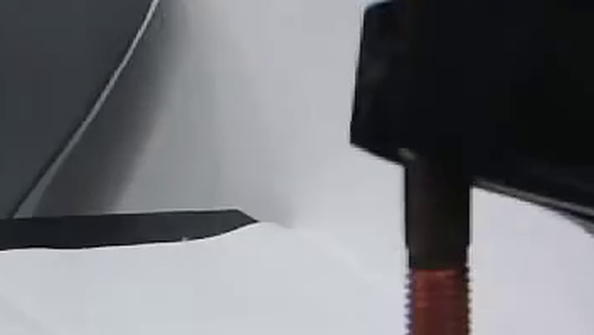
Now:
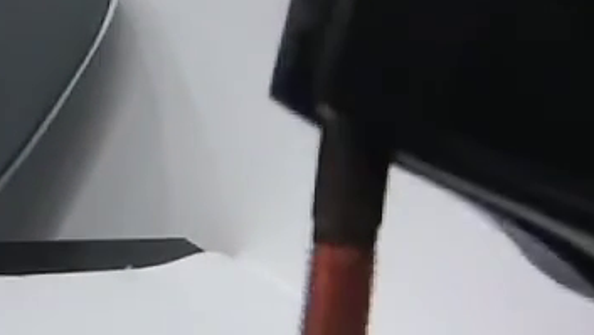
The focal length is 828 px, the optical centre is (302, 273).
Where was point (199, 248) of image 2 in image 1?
[253, 218]
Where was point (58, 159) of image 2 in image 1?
[112, 135]
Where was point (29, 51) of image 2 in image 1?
[81, 28]
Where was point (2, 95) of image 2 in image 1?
[57, 73]
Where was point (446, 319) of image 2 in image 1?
[505, 282]
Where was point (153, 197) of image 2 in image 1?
[207, 170]
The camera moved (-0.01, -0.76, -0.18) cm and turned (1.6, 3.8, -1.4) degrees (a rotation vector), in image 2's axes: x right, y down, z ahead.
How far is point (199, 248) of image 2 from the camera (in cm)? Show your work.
Same point in image 1: (253, 218)
Lens distortion: small
Corrected for the turn = (253, 218) rotated by (-1.6, -3.8, 1.4) degrees = (199, 239)
Disparity in y = 239 - 248 = -9 px, too small to triangulate
Estimated depth ≈ 90.4 cm
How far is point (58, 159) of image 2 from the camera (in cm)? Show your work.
Same point in image 1: (112, 135)
Lens distortion: small
Corrected for the turn = (112, 135) rotated by (-1.6, -3.8, 1.4) degrees = (57, 151)
Disparity in y = 151 - 159 = -8 px, too small to triangulate
Estimated depth ≈ 102.1 cm
